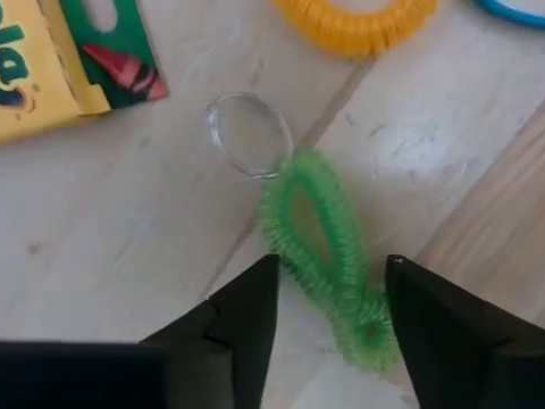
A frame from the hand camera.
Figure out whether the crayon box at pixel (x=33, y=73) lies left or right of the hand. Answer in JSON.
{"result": "left"}
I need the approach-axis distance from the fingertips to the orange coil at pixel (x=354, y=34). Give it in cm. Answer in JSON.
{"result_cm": 0.8}
